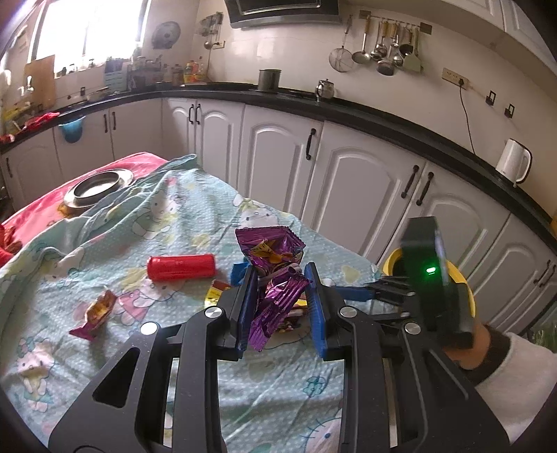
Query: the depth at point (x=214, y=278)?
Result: About 26.7 centimeters.
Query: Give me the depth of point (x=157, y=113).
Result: The camera is 122.4 centimeters from point (x=157, y=113).
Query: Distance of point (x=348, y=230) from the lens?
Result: Approximately 85.8 centimeters.
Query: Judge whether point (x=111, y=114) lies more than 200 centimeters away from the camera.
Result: Nope
